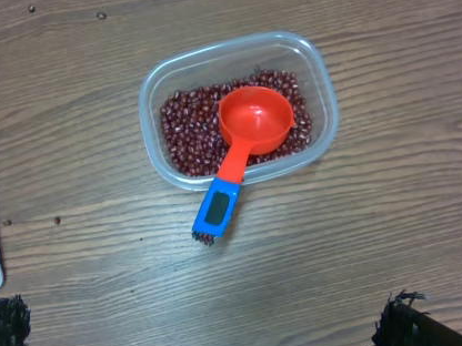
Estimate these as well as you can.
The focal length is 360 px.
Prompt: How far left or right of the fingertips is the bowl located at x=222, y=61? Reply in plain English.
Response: The horizontal offset in the image from the tool tip to the bowl located at x=222, y=61 is 1.3 centimeters right.

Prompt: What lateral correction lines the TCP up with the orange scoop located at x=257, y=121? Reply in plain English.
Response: The lateral offset of the orange scoop located at x=257, y=121 from the gripper fingertips is 4.6 centimeters right.

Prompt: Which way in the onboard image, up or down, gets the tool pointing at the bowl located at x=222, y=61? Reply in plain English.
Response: Aiming the end effector at the bowl located at x=222, y=61 requires, in the camera image, a move up.

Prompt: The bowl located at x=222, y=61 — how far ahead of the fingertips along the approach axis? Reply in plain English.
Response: The gripper's remaining advance to be level with the bowl located at x=222, y=61 is 26.4 centimeters.

